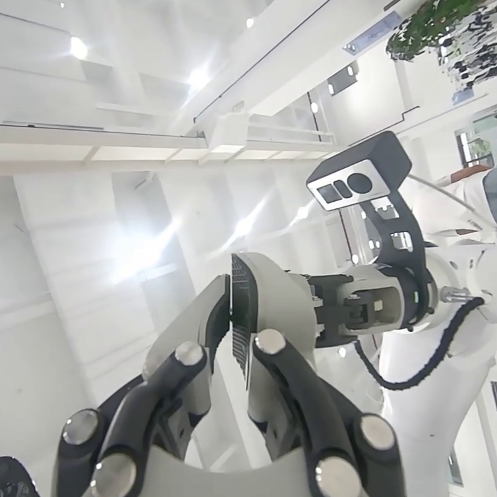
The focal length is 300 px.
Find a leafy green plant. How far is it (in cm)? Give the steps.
Pixel: (422, 31)
Endpoints: (419, 7), (444, 35)
Apparent span = √((444 − 419)² + (35 − 7)²) = 38 px
Actual span ≈ 53.6 cm
Distance from the camera = focal length × actual span / apparent span = 300 × 53.6 / 38 = 423.2 cm
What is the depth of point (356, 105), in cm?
648.0
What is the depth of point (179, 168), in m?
5.831
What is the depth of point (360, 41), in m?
4.538
